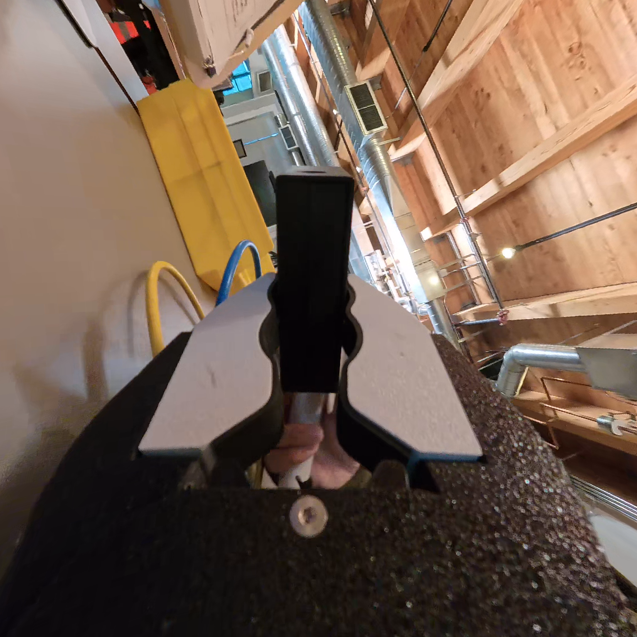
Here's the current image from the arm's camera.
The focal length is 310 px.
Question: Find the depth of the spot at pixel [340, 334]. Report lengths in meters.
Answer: About 0.116m.

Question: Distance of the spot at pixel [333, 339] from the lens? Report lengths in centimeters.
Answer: About 11.6cm.

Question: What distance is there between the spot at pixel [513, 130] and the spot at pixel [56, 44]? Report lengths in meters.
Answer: About 3.734m.

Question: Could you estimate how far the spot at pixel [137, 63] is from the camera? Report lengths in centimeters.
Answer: About 198.5cm.

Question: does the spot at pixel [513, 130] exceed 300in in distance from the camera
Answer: No.

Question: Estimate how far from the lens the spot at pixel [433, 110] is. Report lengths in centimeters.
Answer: About 347.6cm.

